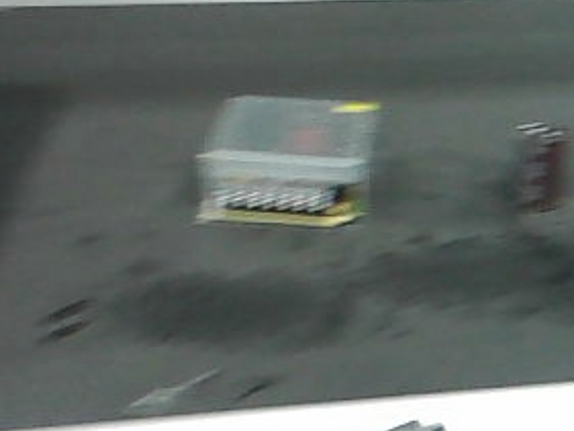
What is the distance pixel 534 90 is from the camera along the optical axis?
2.783 feet

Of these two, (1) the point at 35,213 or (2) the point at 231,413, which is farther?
(1) the point at 35,213

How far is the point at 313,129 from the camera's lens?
66.5 centimetres

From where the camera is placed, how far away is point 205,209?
0.64 metres

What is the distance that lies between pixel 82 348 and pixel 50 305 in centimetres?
4.7

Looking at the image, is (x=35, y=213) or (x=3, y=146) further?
(x=3, y=146)

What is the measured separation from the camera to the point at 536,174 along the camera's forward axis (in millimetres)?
632

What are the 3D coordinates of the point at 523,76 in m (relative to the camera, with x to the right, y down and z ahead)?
(0.208, -0.122, 0.882)

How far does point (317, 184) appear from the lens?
61.3 centimetres

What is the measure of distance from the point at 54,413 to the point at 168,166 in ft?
0.91

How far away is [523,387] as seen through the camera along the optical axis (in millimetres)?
473

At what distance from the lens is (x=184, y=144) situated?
2.425 ft

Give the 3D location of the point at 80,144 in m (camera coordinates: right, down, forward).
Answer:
(-0.146, -0.050, 0.737)

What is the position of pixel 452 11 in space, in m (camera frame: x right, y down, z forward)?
(0.174, -0.214, 1.066)

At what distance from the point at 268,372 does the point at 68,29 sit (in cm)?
59.6

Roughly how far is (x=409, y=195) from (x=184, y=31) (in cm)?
40.7

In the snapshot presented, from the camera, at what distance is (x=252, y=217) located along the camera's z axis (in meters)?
0.62

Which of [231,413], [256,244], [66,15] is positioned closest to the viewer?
[231,413]

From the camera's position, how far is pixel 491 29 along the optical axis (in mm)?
1014

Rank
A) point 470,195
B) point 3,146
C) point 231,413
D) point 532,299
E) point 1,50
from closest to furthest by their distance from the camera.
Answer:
point 231,413, point 532,299, point 470,195, point 3,146, point 1,50

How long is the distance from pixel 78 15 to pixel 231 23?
0.499 feet

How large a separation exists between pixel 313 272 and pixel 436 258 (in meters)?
0.07
